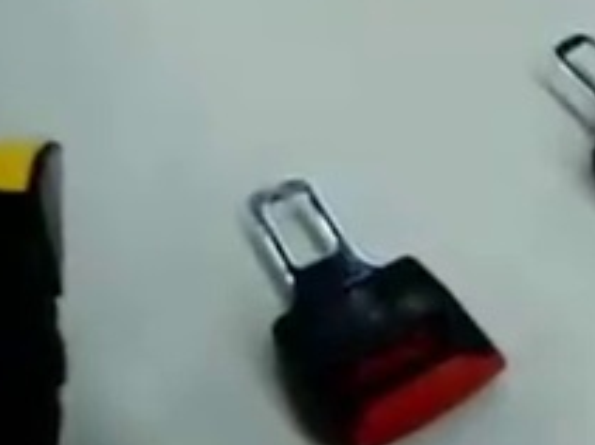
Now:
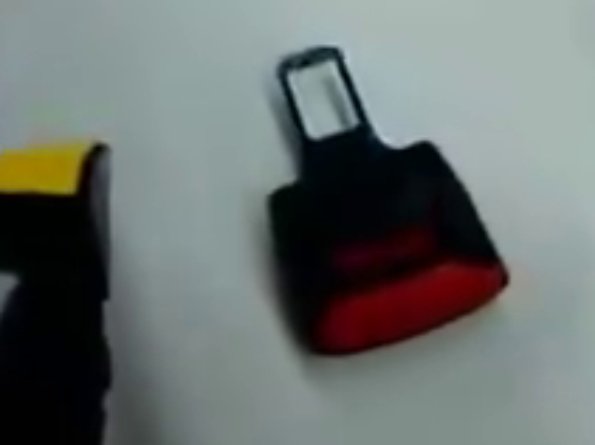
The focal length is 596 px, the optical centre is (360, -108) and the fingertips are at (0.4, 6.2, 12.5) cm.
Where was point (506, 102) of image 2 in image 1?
[464, 209]
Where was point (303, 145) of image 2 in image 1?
[288, 274]
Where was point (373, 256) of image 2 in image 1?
[385, 361]
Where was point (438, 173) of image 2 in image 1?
[424, 281]
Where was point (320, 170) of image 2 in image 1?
[310, 295]
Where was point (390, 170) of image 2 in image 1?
[379, 285]
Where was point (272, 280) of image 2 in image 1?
[287, 400]
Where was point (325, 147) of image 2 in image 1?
[310, 274]
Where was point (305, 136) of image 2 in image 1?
[289, 266]
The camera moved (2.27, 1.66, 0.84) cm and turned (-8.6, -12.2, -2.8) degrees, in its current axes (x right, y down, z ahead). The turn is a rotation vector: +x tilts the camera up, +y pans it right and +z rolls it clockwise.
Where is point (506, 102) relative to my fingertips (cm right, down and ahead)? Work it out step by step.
In image 1: (464, 209)
Lens distortion: large, but it has little effect on this depth
Corrected for the turn = (464, 209) rotated by (8.6, 12.2, 2.8) degrees = (576, 124)
Shift in x = 576 − 506 = 70 px
Pixels from centre = 576 − 360 = 216 px
Depth = (focal length × move right − pixels from centre × move ahead) / shift = (596 × 2.27 − 216 × 0.84) / 70 = (1352.92 − 181.44) / 70 = 1171.48 / 70 = 16.7 cm
Right of the camera ≈ 4.4 cm
Down from the camera ≈ 6.3 cm
From the fingertips = (right, down, depth) − fingertips = (4.4, 6.3, 16.7) − (0.4, 6.2, 12.5) = (4.0, 0.1, 4.2) cm
Would the fingertips close on that exact spot? no
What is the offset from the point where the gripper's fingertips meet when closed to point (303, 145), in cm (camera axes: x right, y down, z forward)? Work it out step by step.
In image 1: (288, 274)
Lens distortion: too large to triangulate
Estimated depth ≈ 14.9 cm
Right of the camera ≈ -1.5 cm
Down from the camera ≈ 6.8 cm
From the fingertips = (right, down, depth) − fingertips = (-1.5, 6.8, 14.9) − (0.4, 6.2, 12.5) = (-1.9, 0.6, 2.4) cm
Would the fingertips close on that exact spot? no
